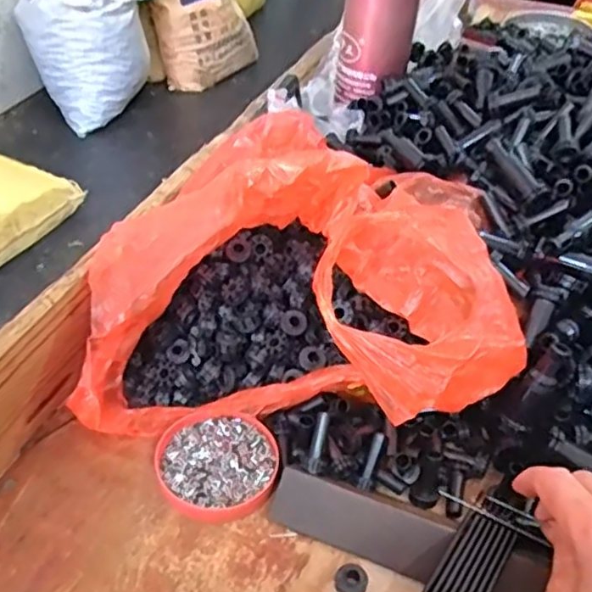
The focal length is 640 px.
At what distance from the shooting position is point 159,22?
2.553 metres

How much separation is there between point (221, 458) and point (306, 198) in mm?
194

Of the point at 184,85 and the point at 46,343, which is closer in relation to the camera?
the point at 46,343

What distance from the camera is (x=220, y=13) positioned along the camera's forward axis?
2590 mm

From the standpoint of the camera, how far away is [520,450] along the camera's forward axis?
16.28 inches

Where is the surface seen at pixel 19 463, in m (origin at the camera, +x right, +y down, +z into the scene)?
(-0.191, 0.116, 0.412)

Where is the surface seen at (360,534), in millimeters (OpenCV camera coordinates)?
(39, 149, 382)

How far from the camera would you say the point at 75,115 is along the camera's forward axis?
2.403m

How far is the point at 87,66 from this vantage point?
2.337 metres

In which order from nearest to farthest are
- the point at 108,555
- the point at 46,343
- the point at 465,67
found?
the point at 108,555 → the point at 46,343 → the point at 465,67

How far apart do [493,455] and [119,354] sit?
0.866 ft

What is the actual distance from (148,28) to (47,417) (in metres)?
2.439

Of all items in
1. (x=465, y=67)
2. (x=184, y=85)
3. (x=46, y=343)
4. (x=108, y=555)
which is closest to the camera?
(x=108, y=555)

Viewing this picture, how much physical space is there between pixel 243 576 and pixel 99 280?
0.217 metres

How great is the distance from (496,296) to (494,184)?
169 mm

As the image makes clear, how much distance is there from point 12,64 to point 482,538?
2589mm

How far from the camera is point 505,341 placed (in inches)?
15.05

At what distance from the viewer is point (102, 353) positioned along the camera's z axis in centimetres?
43.1

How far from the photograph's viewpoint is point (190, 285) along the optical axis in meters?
0.481

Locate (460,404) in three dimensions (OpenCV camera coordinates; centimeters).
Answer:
(9.7, 6.7, 38.3)

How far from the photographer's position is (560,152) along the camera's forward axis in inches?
20.44
